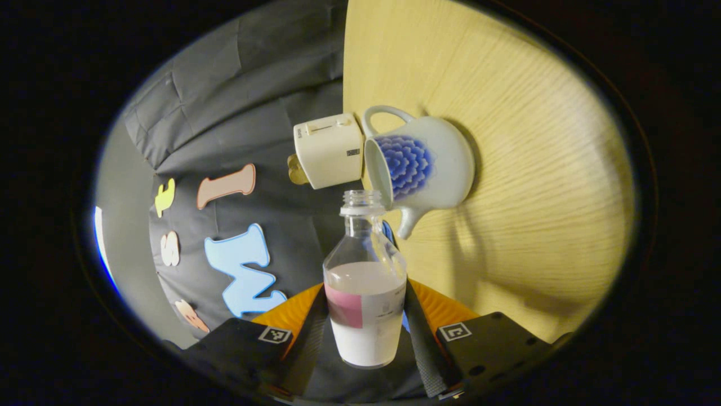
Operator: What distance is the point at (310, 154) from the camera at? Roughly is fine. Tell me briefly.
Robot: It's roughly 16 inches from the lens.
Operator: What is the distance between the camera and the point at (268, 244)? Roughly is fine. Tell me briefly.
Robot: 21 inches or so.
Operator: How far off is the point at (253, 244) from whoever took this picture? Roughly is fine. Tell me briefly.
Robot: Its depth is about 21 inches.
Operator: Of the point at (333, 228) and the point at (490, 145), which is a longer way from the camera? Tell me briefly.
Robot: The point at (333, 228) is the more distant one.
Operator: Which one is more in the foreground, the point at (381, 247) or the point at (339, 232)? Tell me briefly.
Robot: The point at (381, 247) is in front.
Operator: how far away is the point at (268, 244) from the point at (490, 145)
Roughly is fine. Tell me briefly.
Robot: It comes to 25 inches.
